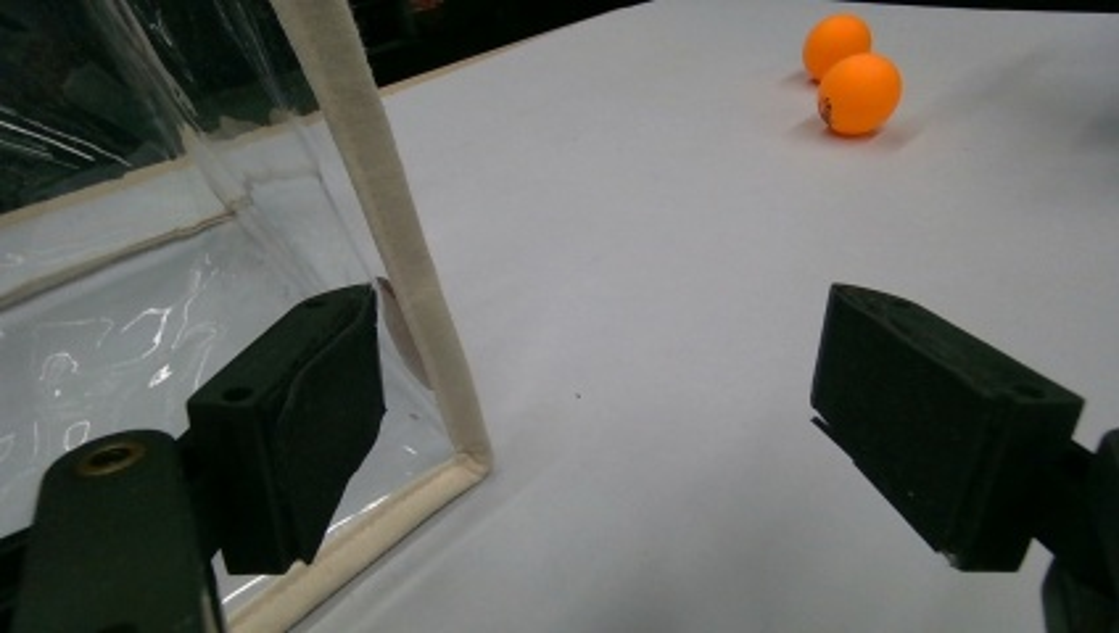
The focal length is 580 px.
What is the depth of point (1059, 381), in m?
0.172
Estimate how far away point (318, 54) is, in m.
0.101
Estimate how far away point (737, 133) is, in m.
0.336
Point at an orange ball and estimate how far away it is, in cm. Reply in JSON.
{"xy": [861, 85], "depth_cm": 29.2}
